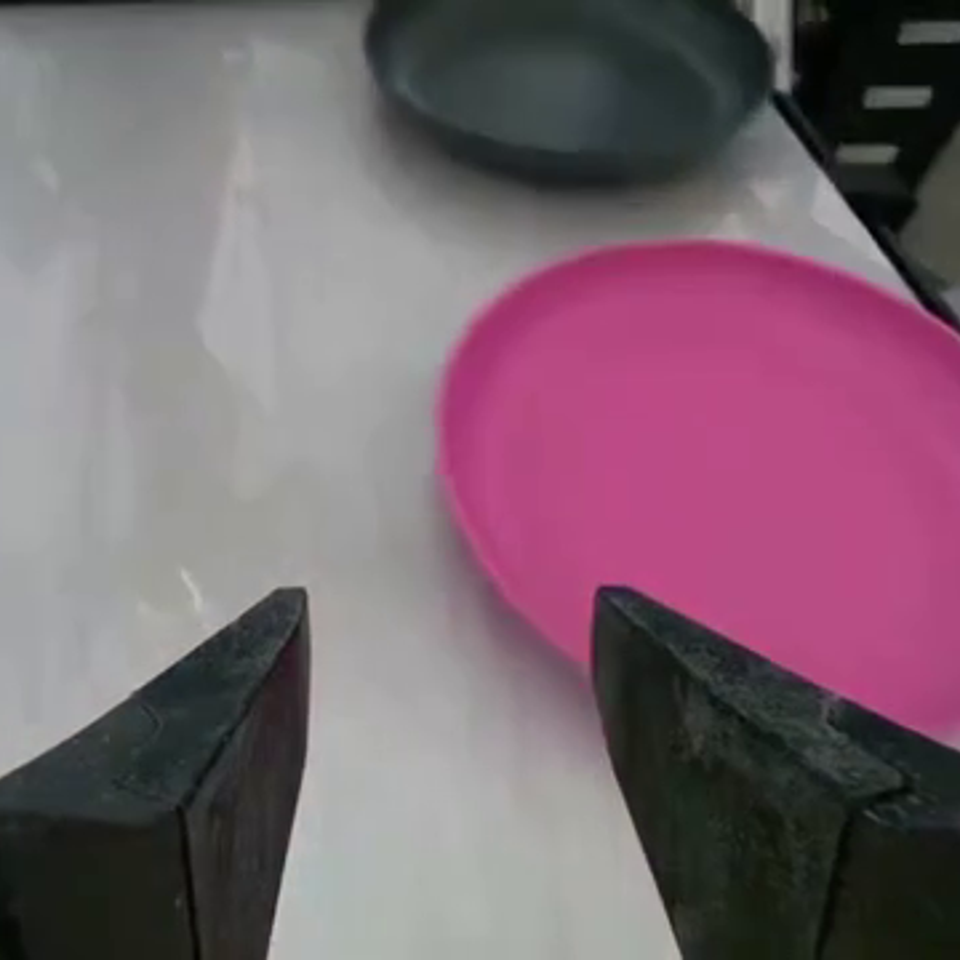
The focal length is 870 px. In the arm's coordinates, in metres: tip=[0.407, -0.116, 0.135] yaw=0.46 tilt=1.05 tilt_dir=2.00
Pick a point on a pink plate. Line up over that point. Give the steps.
Pink plate: pixel (766, 481)
Spot straight below the gripper: (383, 916)
Error right in the picture: about 0.126 m
Error up in the picture: about 0.130 m
Picture right, in the arm's axes = (cos(yaw), sin(yaw)) = (cos(0.46), sin(0.46)) = (0.896, 0.444)
Picture up, in the arm's axes = (-sin(yaw), cos(yaw)) = (-0.444, 0.896)
Move = error right * picture right + error up * picture up = 0.126 * (0.896, 0.444) + 0.130 * (-0.444, 0.896) = (0.055, 0.172) m
Target = tip + move = (0.407, -0.116) + (0.055, 0.172) = (0.462, 0.056) m
Distance to move = sqrt(0.055^2 + 0.172^2) = 0.181 m
Lined up before moving (within 0.02 m)? 0.181 >= 0.02, so no
